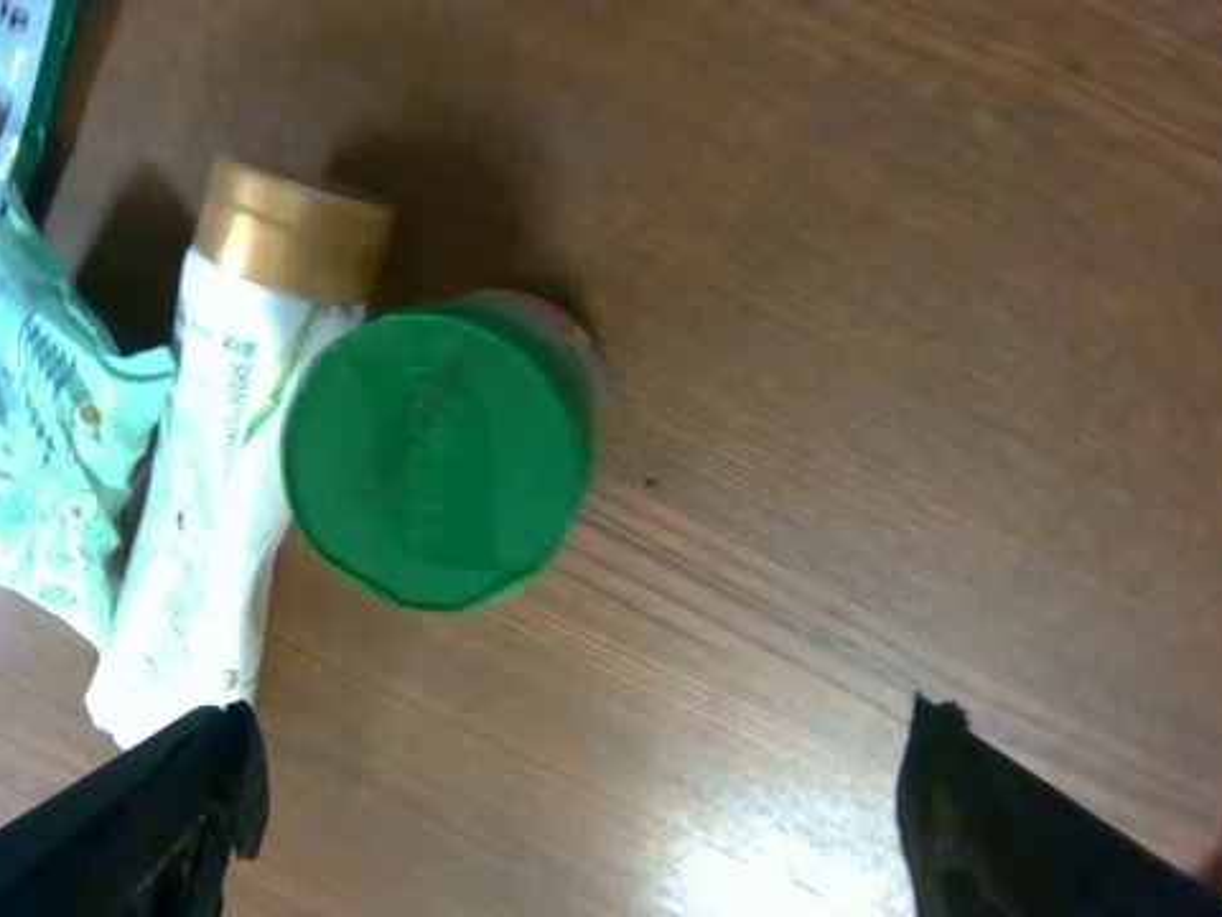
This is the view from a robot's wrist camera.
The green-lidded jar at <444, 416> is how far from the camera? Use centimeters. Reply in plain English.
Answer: The distance from the camera to the green-lidded jar at <444, 416> is 17.2 cm.
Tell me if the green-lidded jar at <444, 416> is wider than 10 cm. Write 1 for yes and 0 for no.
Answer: 0
